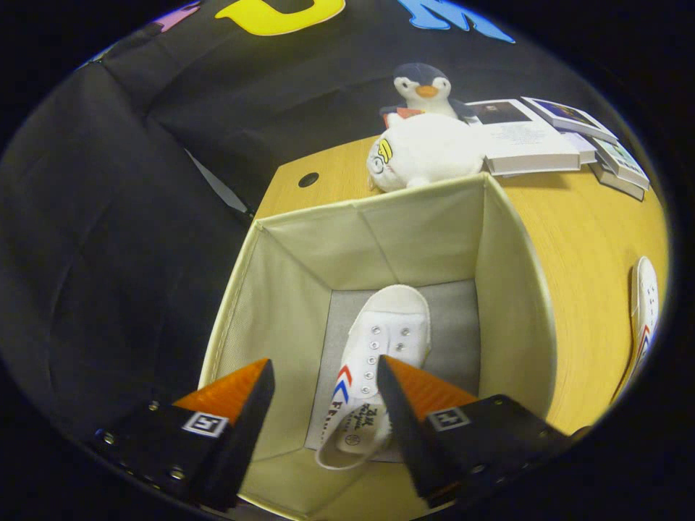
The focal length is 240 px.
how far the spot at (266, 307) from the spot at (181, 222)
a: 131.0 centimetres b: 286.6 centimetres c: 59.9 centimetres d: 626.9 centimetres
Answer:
c: 59.9 centimetres
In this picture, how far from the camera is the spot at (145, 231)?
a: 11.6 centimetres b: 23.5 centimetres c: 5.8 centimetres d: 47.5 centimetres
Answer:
d: 47.5 centimetres
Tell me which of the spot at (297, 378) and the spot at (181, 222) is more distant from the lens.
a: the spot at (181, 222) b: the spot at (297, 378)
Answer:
a: the spot at (181, 222)
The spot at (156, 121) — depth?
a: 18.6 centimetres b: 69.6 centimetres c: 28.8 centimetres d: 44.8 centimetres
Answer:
d: 44.8 centimetres
